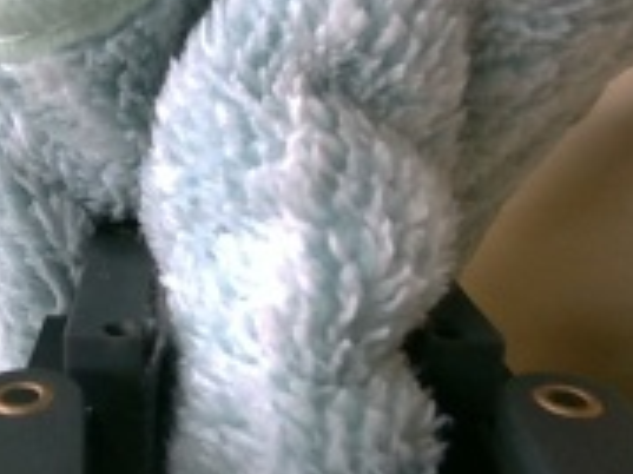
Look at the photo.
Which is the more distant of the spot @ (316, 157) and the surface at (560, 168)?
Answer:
surface at (560, 168)
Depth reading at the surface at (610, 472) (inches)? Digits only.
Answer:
2.6
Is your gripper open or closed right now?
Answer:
It is open, with its jaws apart on either side of a fluffy part of a plush item.
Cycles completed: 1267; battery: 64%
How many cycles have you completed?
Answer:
1267 cycles
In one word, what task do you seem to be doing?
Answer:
Grasping
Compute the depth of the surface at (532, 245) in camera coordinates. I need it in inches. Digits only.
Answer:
5.7
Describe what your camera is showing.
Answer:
A close-up of fluffy, pale blue-grey plush material sits between two black gripper jaws with brass-coloured rings, with a plain brown area on the right.
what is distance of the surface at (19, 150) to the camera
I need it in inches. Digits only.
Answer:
3.1
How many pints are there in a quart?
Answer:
There are 2 pints in a quart.
